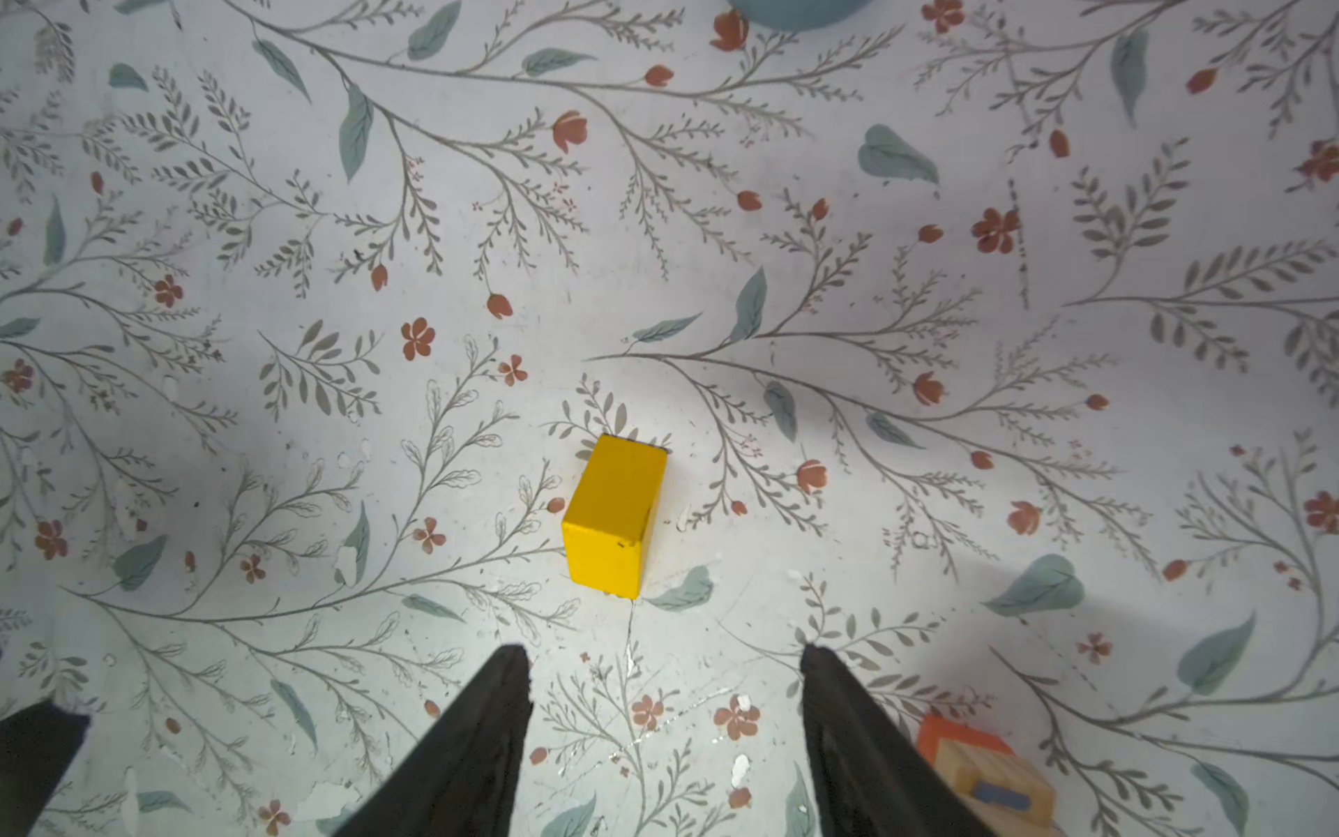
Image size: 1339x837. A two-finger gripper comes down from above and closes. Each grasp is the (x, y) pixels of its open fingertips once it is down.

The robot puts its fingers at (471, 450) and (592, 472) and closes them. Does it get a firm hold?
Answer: No

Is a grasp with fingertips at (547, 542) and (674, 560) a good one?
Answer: Yes

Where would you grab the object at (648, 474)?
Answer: [[554, 506], [679, 539]]

